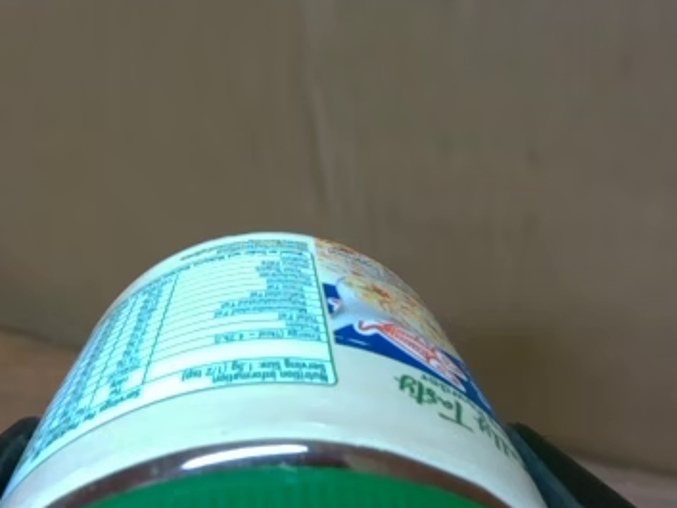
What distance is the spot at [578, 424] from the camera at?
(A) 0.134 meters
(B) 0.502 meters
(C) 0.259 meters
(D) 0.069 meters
C
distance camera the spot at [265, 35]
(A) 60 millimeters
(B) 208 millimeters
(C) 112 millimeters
B
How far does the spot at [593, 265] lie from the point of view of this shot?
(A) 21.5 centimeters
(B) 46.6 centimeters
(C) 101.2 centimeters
A
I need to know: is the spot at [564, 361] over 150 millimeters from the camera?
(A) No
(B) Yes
B
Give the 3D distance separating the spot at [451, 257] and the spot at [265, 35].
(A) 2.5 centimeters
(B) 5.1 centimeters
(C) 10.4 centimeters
C
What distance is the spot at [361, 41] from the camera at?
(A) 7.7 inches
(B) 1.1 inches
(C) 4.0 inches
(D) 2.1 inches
A
